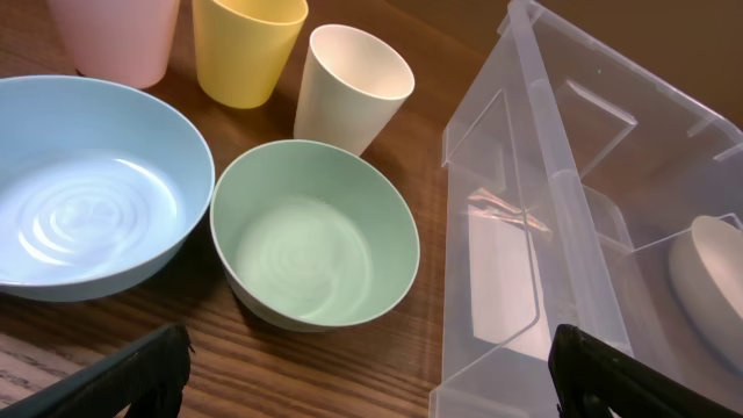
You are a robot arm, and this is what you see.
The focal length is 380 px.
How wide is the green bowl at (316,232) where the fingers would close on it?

Approximately 0.115 m.

